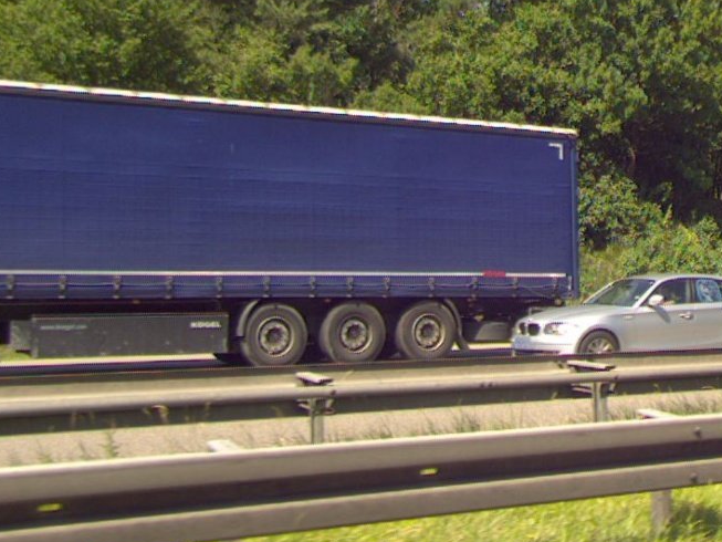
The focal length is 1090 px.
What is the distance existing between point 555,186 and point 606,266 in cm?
177

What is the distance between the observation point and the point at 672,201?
38.5 meters

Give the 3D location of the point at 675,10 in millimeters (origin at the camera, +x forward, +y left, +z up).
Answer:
(35684, -10666, 8508)

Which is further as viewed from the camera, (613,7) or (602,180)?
(613,7)

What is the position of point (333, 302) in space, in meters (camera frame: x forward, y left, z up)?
(17.94, 0.40, -0.48)

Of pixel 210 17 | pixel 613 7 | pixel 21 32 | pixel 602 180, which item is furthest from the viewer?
pixel 613 7

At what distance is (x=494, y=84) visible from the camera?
34.2 meters

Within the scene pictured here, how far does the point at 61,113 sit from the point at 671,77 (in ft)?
79.1

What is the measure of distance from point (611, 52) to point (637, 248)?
63.5ft

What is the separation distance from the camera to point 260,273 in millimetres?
17220

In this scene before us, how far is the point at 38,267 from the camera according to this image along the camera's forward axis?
16035mm

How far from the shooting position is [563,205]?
1929cm

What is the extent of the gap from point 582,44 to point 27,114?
23.3 m

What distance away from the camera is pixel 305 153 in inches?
690

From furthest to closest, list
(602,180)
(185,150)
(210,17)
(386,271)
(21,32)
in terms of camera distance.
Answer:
(210,17)
(21,32)
(602,180)
(386,271)
(185,150)

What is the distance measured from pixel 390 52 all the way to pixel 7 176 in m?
25.3

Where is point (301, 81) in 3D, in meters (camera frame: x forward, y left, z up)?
(33.54, 1.71, 5.53)

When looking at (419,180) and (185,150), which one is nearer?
(185,150)

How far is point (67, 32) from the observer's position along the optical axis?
27.5 m

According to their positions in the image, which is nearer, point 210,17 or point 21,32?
point 21,32

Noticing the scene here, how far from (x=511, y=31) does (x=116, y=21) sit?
13921 mm

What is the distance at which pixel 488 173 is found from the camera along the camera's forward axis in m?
18.7

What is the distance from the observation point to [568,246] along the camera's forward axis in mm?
19264
